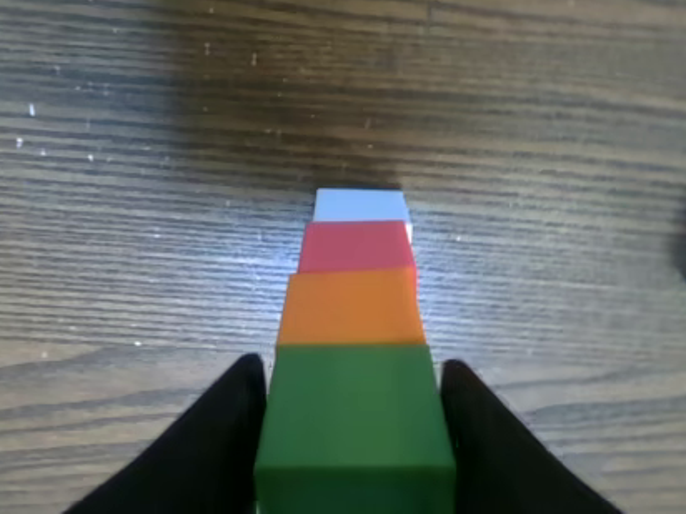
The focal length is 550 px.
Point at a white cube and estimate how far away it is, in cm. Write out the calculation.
Pixel: (362, 207)
Opposite edges: (317, 197), (409, 216)
Span in the image = sqrt((409 - 317)^2 + (216 - 197)^2) = 94 px
Real span ≈ 2.7 cm
Depth = focal length * real span / span in the image = 550 * 2.7 / 94 = 15.8 cm
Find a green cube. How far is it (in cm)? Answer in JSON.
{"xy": [353, 413], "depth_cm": 7.7}
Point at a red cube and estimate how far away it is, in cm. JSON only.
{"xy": [357, 248], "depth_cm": 12.3}
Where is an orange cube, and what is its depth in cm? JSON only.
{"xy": [353, 310], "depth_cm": 10.0}
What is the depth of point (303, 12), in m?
0.145
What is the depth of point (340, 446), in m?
0.072
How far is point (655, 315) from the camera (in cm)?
18.1
